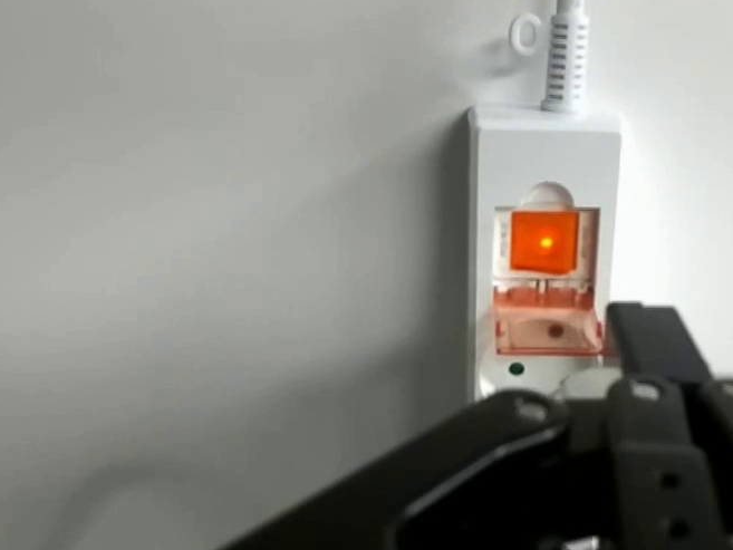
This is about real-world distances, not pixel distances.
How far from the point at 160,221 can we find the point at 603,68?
168 millimetres

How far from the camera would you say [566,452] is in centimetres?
11.9

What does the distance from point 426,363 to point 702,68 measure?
0.149 metres

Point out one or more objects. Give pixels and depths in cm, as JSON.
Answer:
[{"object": "orange switch", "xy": [543, 243], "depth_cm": 26.6}]

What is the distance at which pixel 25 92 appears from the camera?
305mm

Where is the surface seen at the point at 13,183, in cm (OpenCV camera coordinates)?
(-12.4, -3.3, 31.7)

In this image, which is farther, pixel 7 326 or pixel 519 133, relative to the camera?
pixel 7 326

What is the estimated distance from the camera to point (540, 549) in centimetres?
12.2

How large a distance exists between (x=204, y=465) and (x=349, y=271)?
10.5 cm

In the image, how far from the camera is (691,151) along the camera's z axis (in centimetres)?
27.7

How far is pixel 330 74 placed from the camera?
0.286 metres

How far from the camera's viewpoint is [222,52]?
289mm

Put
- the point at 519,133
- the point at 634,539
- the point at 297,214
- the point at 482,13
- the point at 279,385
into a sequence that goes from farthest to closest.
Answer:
the point at 279,385 → the point at 297,214 → the point at 482,13 → the point at 519,133 → the point at 634,539

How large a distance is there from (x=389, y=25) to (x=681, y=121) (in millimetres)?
106

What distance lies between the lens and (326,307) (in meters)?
0.316

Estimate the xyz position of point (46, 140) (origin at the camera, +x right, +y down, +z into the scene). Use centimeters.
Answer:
(-11.0, -4.7, 30.9)

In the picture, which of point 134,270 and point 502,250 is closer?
point 502,250

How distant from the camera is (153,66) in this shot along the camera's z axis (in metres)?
0.295
